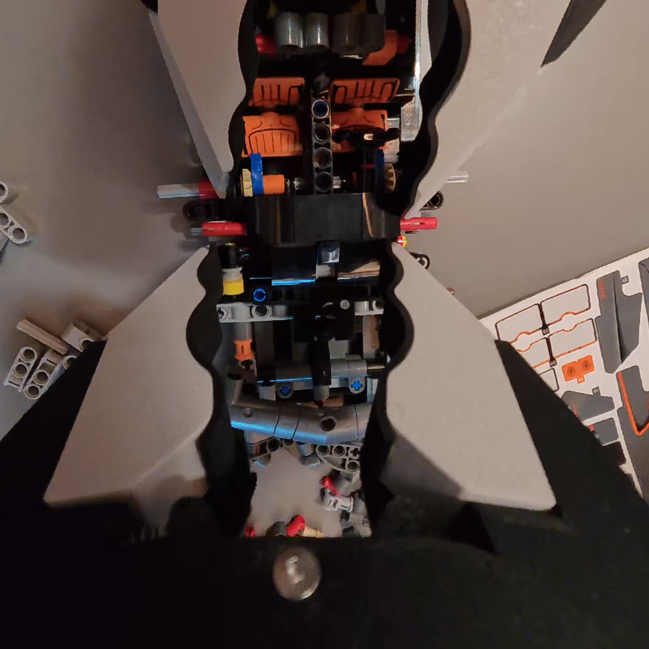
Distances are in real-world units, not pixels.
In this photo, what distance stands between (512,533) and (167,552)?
46 millimetres

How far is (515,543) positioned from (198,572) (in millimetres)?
42

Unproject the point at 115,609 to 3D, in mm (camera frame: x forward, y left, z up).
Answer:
(48, 24, -31)

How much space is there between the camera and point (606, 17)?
16.7 centimetres

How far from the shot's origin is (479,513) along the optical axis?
2.56 inches

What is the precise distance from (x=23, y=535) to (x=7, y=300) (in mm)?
155

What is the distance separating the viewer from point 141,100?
15.3cm

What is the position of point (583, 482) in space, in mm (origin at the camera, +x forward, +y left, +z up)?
(69, -40, -24)

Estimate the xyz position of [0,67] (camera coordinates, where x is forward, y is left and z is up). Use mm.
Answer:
(142, 126, 100)

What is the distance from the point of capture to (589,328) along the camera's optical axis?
211 millimetres

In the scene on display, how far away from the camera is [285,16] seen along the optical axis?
10.5 centimetres

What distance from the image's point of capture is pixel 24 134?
151mm

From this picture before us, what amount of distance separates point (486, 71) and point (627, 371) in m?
0.190

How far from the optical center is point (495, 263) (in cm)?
19.6

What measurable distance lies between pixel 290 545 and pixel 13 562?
36 mm

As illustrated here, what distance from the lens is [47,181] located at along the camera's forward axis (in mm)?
158

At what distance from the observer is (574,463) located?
7.1 cm
